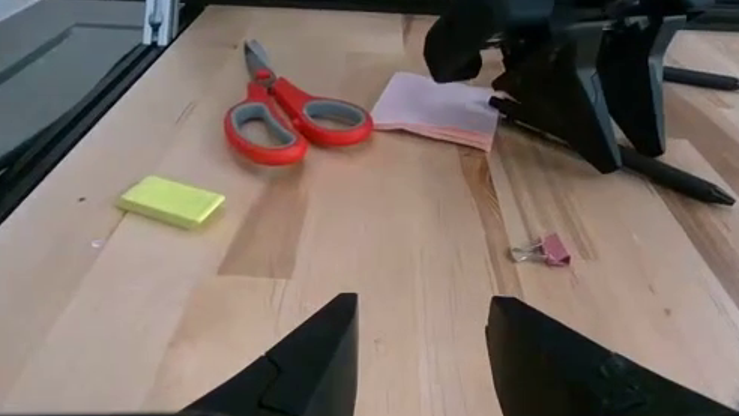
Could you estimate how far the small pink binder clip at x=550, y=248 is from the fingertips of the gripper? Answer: 12.3 centimetres
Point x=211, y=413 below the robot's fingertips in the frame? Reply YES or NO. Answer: YES
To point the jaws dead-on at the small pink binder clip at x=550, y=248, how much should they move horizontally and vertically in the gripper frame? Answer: 6.3 centimetres right, 2.8 centimetres down
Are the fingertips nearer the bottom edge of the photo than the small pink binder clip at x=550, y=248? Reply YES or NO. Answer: YES
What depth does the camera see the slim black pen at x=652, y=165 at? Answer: 26.5 centimetres
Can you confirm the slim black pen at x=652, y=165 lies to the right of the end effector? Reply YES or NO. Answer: YES
